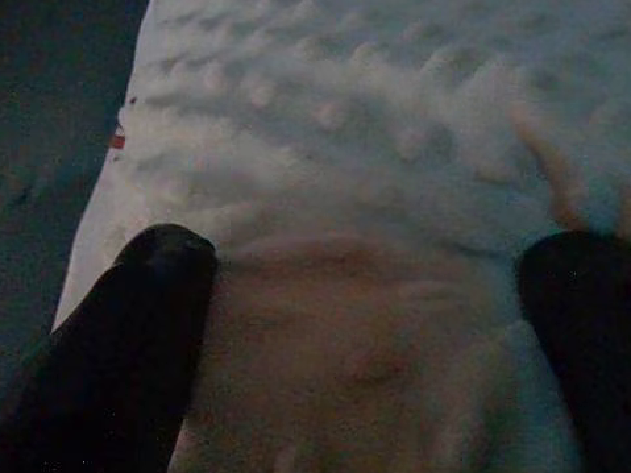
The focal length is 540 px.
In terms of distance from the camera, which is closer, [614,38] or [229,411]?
[229,411]

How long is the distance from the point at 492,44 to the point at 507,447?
8.4 cm

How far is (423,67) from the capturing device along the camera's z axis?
0.385ft

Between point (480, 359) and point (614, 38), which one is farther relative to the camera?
point (614, 38)

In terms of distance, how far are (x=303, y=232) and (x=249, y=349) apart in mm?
25

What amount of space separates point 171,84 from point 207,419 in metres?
0.10

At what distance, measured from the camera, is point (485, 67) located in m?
0.11

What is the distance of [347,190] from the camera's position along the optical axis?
10.6 centimetres

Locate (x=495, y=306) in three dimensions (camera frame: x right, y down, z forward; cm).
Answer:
(3.1, 1.2, 9.0)

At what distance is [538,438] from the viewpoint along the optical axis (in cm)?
7.5

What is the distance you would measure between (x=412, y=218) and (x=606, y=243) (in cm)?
3.3

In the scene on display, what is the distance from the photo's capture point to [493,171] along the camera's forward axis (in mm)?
101

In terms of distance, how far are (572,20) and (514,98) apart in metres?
0.04

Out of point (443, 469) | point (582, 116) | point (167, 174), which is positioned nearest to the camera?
point (443, 469)

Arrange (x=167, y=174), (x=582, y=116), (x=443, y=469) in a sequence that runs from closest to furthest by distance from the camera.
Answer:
(x=443, y=469), (x=582, y=116), (x=167, y=174)

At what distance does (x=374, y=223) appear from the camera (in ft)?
0.33

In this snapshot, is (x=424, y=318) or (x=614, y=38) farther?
(x=614, y=38)

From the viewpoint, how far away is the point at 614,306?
7.2 centimetres

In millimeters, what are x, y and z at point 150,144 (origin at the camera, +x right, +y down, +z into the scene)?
(-42, -24, 140)

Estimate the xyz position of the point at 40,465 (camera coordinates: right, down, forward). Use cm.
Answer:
(-2.8, 2.3, 5.6)

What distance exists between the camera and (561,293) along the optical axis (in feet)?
0.27

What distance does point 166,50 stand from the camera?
166mm
